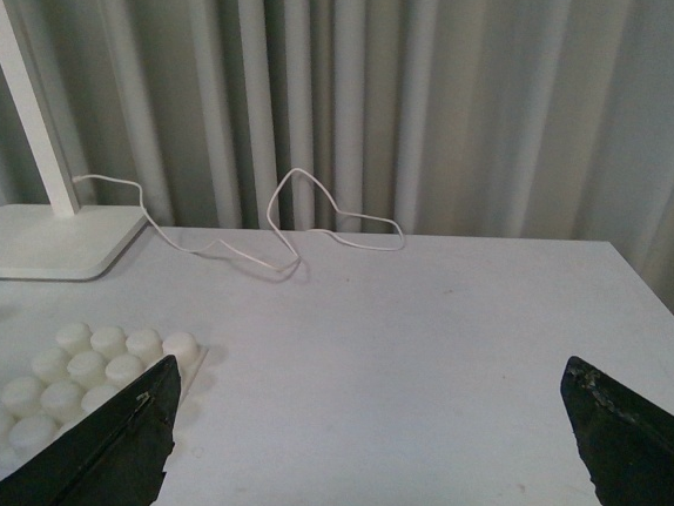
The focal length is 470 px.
- Nearer to camera: the spot at (584,56), or the spot at (85,180)?
= spot at (584,56)
- Can you tell how far the spot at (343,265) is from the camera? [cm]
= 52.1
- How far off is the spot at (470,231) from whoever took this picture? [cm]
= 63.5
